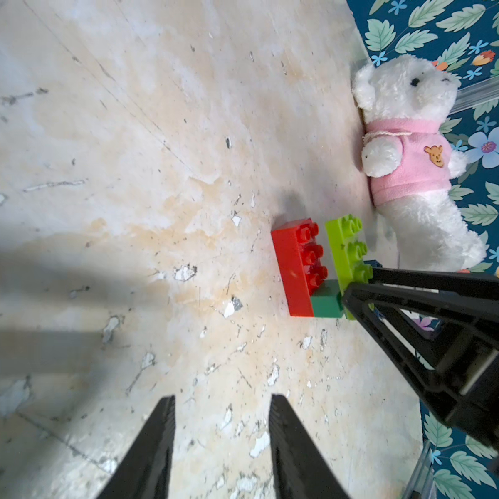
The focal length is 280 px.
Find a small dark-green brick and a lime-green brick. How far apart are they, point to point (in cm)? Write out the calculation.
Small dark-green brick: at (327, 302), depth ≈ 19.1 cm
Lime-green brick: at (344, 241), depth ≈ 17.1 cm
Gap in the image plane ≈ 3.9 cm
Depth gap = 19.1 - 17.1 = 2.0 cm
Distance = sqrt(gap in the image plane^2 + depth gap^2) = sqrt(3.9^2 + 2.0^2) = 4.4 cm
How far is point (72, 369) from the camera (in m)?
0.098
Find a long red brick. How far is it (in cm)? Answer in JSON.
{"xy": [299, 267], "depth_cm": 19.7}
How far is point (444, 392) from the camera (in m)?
0.141
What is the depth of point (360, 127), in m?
0.440
